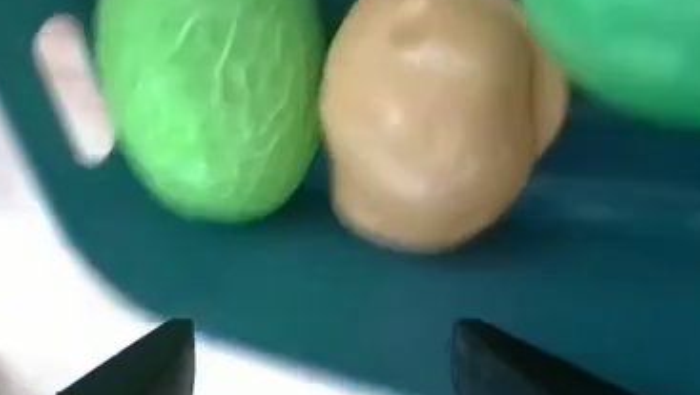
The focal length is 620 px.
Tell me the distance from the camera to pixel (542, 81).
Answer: 10.5cm
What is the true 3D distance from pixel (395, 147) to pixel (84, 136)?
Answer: 14.3cm
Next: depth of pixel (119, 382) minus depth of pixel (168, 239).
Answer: -7.0cm
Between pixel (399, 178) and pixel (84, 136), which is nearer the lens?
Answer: Pixel (399, 178)
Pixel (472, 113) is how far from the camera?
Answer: 10.3cm
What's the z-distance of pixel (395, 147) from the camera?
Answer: 10.7cm
